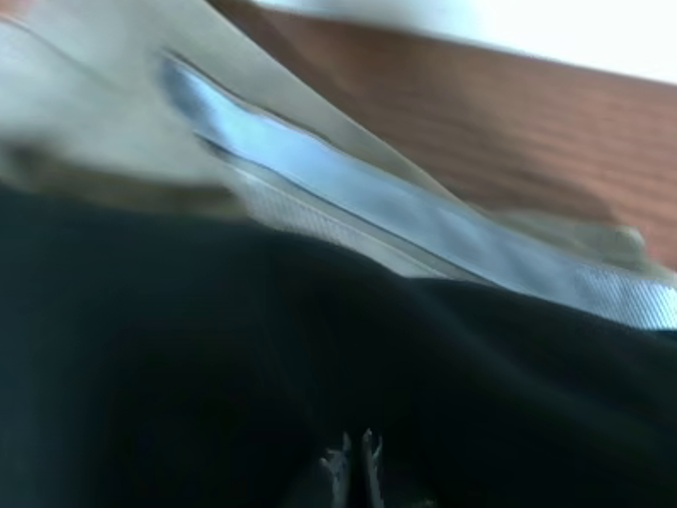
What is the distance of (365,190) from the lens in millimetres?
212

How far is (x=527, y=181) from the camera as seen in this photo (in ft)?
0.691

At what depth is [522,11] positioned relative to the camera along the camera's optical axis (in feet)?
0.672

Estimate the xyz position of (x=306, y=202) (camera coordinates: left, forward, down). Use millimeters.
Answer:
(12, 213, -20)

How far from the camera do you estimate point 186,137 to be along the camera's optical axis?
0.735 ft

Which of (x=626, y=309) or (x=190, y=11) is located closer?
(x=626, y=309)

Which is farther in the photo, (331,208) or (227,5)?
(227,5)

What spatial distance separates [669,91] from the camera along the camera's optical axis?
0.222 metres

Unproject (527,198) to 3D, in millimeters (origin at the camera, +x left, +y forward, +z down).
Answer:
(-72, 208, -21)

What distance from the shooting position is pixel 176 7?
0.232 metres

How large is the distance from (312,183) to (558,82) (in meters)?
0.109

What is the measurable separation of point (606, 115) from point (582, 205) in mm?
42

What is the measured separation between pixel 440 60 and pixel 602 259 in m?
0.102

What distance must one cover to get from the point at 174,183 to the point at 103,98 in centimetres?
4.8

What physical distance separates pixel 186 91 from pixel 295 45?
48 millimetres

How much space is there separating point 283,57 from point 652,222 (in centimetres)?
15.9

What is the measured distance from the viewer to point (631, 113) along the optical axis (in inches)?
8.62

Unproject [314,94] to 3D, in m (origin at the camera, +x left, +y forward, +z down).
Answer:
(0.009, 0.222, -0.063)

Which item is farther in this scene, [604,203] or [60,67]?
[60,67]

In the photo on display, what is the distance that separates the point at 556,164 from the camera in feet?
0.698

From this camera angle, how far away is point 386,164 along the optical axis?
0.213 m
